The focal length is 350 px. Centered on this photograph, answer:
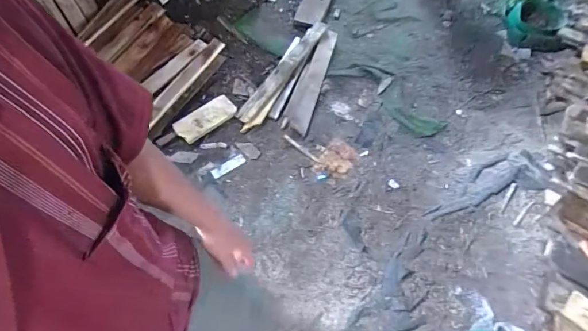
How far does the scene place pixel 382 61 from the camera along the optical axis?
1941 mm

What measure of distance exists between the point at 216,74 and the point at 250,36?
13.74 inches

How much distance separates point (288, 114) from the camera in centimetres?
171.3

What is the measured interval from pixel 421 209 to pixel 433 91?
66.4 cm

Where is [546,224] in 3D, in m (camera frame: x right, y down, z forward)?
(0.982, 0.231, 1.367)

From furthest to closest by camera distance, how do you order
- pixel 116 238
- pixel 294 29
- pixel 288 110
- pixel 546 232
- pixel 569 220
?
pixel 294 29, pixel 288 110, pixel 546 232, pixel 569 220, pixel 116 238

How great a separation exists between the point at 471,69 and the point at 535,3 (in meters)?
0.533

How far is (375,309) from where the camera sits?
1292 mm

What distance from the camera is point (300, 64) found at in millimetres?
1849

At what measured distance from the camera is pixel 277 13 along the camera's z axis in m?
2.044

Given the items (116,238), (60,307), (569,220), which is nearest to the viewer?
(60,307)

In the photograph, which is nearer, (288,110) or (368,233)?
(368,233)

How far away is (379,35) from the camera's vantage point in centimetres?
204.1

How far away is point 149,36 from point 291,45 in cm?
71.9

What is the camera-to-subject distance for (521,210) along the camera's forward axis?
4.784ft

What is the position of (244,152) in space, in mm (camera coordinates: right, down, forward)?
(-225, -59, 1596)

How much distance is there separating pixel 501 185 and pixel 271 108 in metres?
1.101

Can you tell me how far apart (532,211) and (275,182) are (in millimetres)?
1076

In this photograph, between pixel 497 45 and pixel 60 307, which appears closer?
pixel 60 307

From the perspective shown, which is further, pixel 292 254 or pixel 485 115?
pixel 485 115

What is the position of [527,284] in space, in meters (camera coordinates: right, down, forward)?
(0.873, 0.443, 1.316)

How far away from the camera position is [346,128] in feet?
5.671

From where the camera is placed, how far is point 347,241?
1.436 metres
